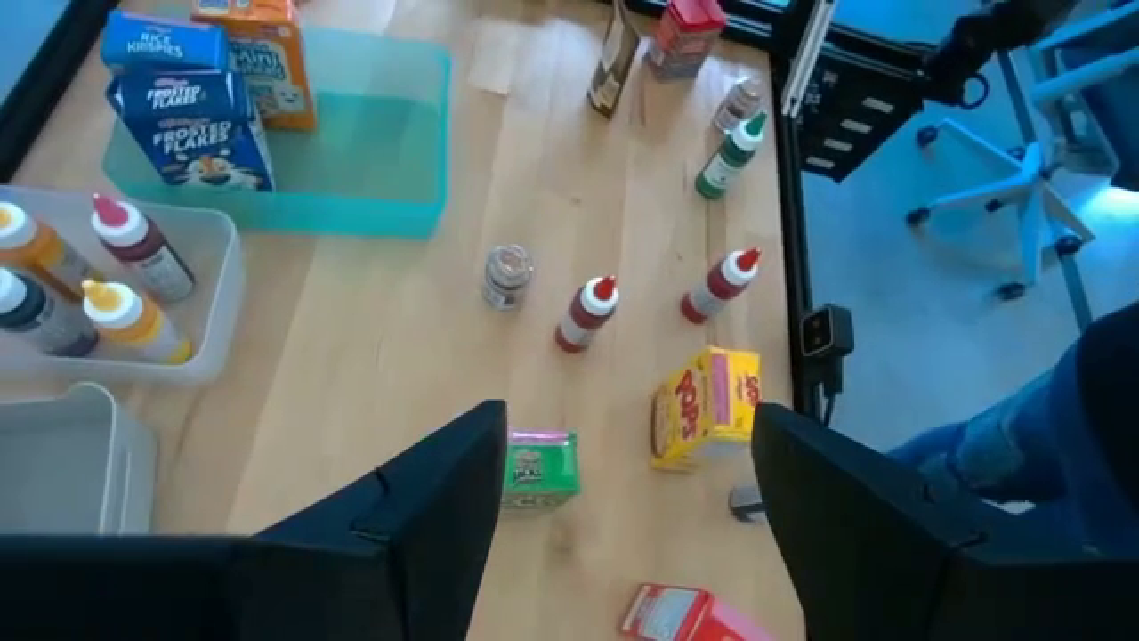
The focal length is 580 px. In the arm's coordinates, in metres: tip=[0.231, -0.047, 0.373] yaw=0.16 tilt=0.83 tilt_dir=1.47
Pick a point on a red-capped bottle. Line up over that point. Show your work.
Red-capped bottle: at (595, 300)
Going straight down, the gripper lands at: (459, 558)
Offset right in the picture ≈ 0.081 m
Offset up in the picture ≈ 0.183 m
Picture right, in the arm's axes = (cos(yaw), sin(yaw)) = (cos(0.16), sin(0.16)) = (0.987, 0.159)
Picture up, in the arm's axes = (-sin(yaw), cos(yaw)) = (-0.159, 0.987)
Move = offset right × picture right + offset up × picture up = 0.081 × (0.987, 0.159) + 0.183 × (-0.159, 0.987) = (0.051, 0.194) m
Target = tip + move = (0.231, -0.047) + (0.051, 0.194) = (0.282, 0.147) m
Length of the move = √(0.051² + 0.194²) = 0.201 m
Lined up before the move (within 0.02 m)? 0.201 ≥ 0.02, so no
